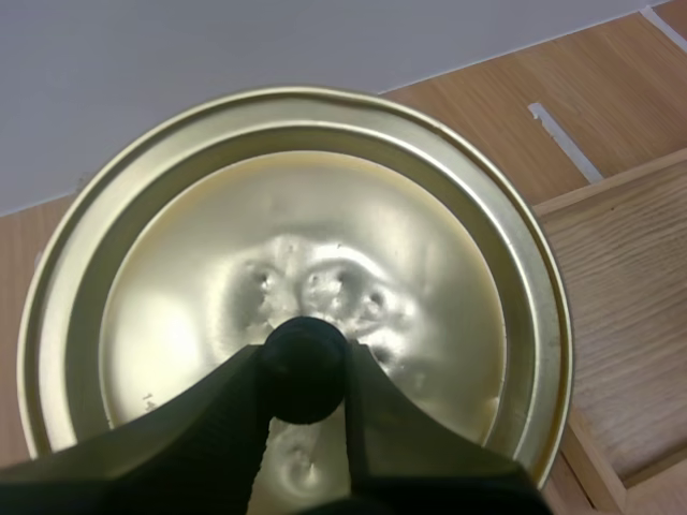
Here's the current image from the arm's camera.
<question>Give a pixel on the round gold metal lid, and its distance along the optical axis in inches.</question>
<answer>(429, 237), 6.5 in</answer>
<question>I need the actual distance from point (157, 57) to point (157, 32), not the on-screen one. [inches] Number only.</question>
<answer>0.6</answer>
